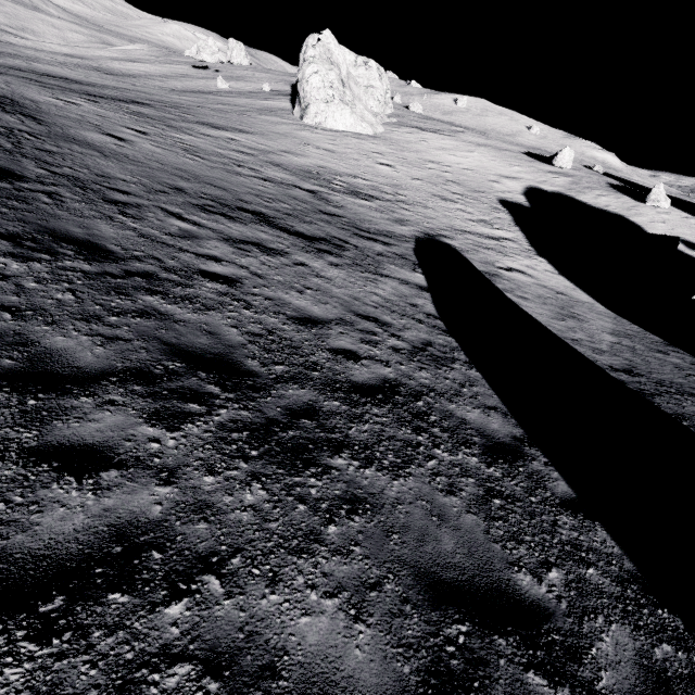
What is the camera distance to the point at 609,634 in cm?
321

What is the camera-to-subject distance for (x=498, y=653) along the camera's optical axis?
276 cm

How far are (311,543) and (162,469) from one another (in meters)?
1.51

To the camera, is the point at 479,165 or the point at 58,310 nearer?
the point at 58,310

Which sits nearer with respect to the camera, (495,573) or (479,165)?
(495,573)

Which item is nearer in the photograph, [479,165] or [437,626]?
[437,626]

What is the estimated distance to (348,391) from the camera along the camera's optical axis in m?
5.35

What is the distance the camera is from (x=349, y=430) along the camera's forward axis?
4535 mm

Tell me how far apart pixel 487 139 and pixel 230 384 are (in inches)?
1928

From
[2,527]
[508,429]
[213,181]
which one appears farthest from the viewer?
[213,181]

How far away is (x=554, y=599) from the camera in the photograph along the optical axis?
333 cm

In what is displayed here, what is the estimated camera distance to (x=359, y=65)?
135 ft

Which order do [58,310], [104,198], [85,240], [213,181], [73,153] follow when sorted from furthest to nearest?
[213,181]
[73,153]
[104,198]
[85,240]
[58,310]

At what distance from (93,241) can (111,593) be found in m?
6.55

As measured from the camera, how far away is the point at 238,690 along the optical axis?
6.88 ft

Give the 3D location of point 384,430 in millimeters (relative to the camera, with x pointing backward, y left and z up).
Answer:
(-4785, -516, -1144)

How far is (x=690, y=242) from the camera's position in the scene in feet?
81.8

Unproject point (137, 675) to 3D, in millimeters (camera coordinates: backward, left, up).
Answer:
(-2008, 1214, -1898)

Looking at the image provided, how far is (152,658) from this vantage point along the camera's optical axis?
82.3 inches

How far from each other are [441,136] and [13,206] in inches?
1578

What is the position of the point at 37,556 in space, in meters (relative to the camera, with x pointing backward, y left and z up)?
(-2.33, 2.08, -1.40)

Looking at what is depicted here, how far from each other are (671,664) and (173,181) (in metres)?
15.0

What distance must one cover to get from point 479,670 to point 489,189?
3101 centimetres
